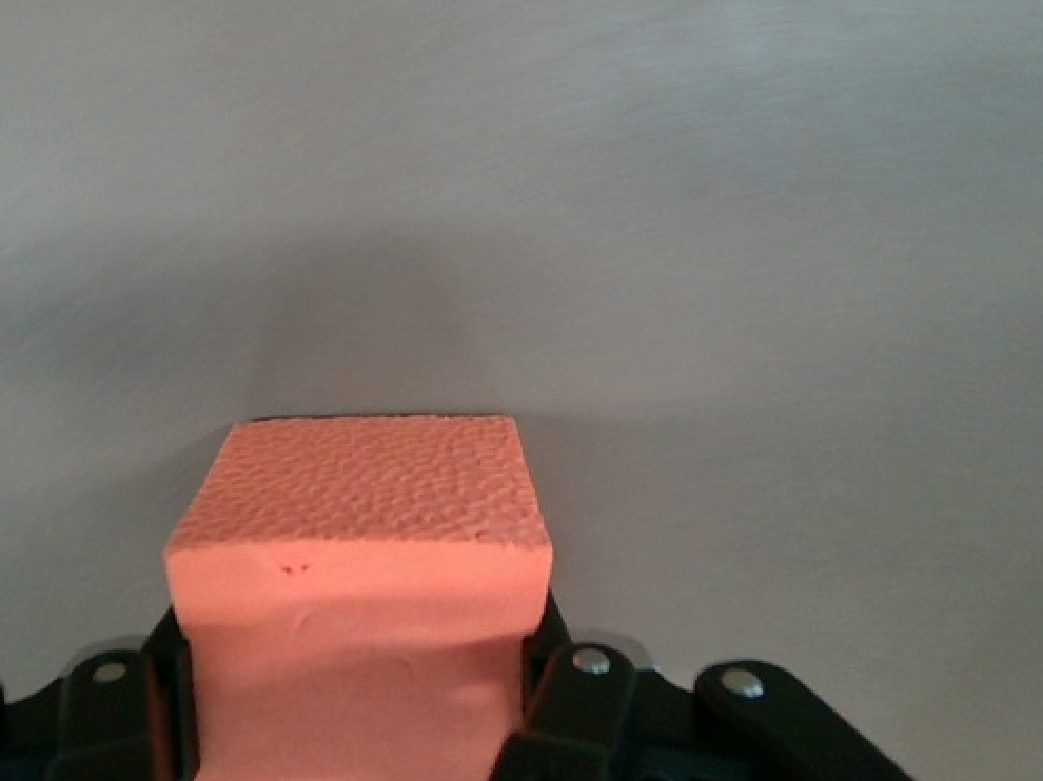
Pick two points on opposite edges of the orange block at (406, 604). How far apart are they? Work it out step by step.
Actual span ≈ 5.7 cm
Opposite edges: (173, 604), (542, 604)
Span in pixels = 542 - 173 = 369 px
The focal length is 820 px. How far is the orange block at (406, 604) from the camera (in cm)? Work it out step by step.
Distance from the camera = focal length × actual span / span in pixels = 820 × 5.7 / 369 = 12.7 cm
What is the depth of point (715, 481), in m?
0.182
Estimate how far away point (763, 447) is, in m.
0.181
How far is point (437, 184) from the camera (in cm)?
17.3
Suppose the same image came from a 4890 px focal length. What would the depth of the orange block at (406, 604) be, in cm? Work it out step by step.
Distance from the camera = focal length × actual span / span in pixels = 4890 × 5.7 / 369 = 75.5 cm
